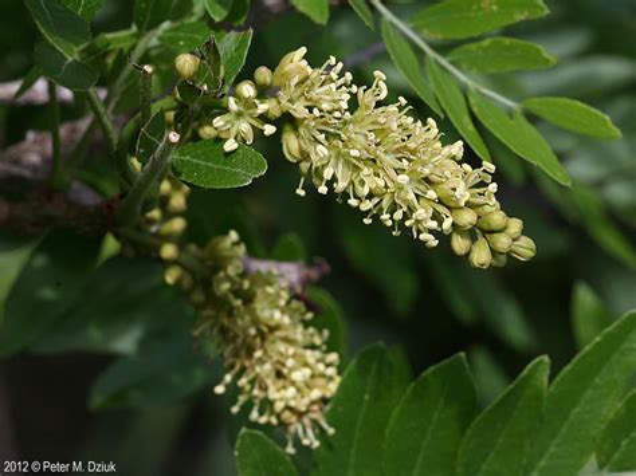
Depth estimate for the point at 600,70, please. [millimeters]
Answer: 452 millimeters
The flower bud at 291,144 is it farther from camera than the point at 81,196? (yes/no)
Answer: No
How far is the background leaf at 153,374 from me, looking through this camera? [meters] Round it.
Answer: 0.38 meters
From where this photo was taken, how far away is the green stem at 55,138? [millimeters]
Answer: 307 millimeters
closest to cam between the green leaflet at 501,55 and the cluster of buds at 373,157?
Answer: The cluster of buds
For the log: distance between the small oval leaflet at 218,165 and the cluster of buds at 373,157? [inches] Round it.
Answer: 1 inch
